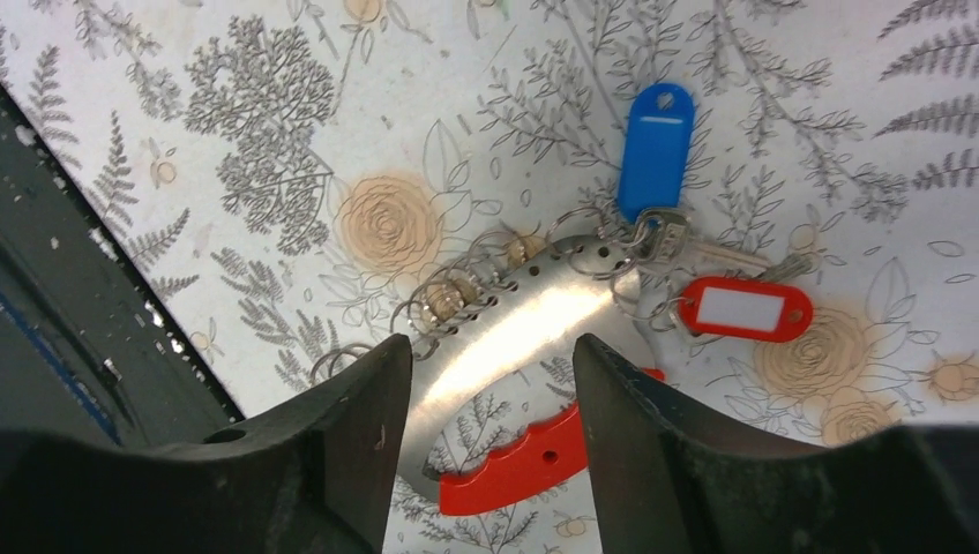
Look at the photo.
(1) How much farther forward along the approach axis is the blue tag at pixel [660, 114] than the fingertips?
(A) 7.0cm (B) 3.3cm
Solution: A
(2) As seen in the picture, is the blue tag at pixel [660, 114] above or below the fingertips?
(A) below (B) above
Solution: B
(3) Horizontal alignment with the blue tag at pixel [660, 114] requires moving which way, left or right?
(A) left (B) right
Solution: B
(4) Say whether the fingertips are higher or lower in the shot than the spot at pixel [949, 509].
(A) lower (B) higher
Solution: B
